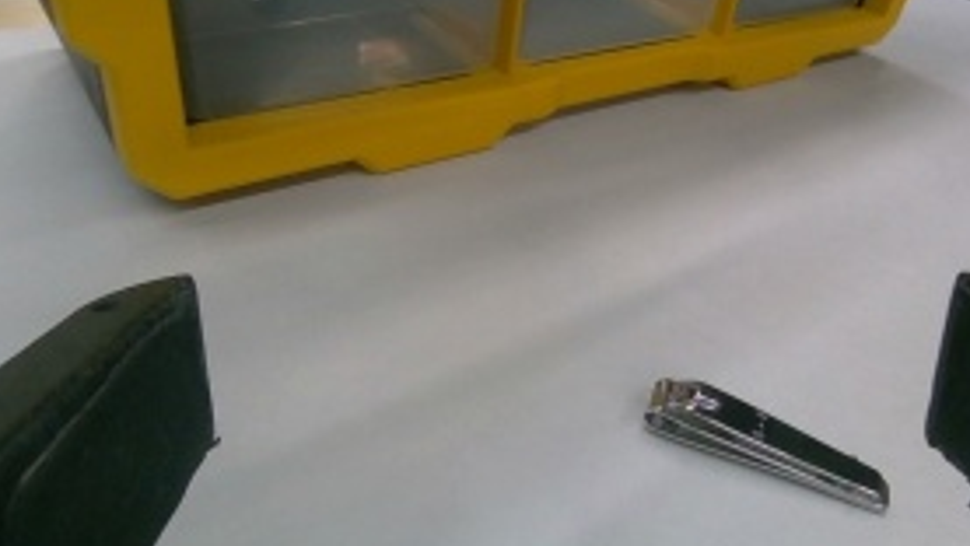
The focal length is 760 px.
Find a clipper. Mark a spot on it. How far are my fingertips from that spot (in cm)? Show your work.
Where the fingertips would meet: pixel (555, 306), depth: about 11.4 cm
Clipper: pixel (765, 442), depth: about 17.9 cm
Forward = object depth - fingertip depth = 17.9 - 11.4 = 6.5 cm
Right of the fingertips: about 5.5 cm
Down from the fingertips: about 3.6 cm
Straight-line distance = sqrt(forward^2 + right^2 + down^2) = sqrt(6.5^2 + 5.5^2 + 3.6^2) = 9.2 cm
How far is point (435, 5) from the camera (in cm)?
25.9
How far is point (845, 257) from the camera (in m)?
0.261
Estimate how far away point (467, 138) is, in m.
0.281
